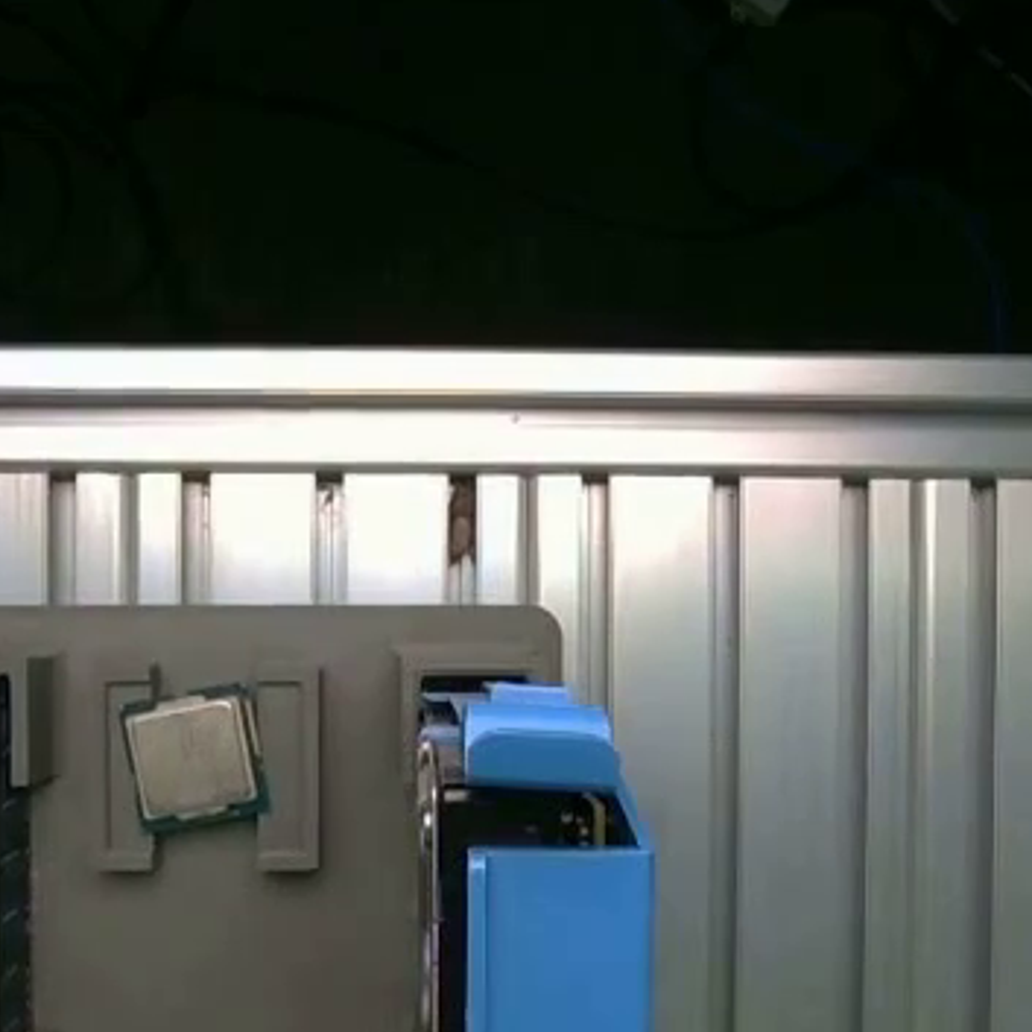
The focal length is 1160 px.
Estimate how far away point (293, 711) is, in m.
0.331
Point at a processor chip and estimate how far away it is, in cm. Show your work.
Position in the image: (194, 749)
Endpoints: (184, 697), (207, 824)
Apparent size = √((207 − 184)² + (824 − 697)²) = 129 px
Physical size ≈ 3.6 cm
Depth = focal length × physical size ÷ apparent size = 1160 × 3.6 ÷ 129 = 32.4 cm
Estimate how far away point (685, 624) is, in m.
0.351
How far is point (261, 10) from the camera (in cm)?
112.9
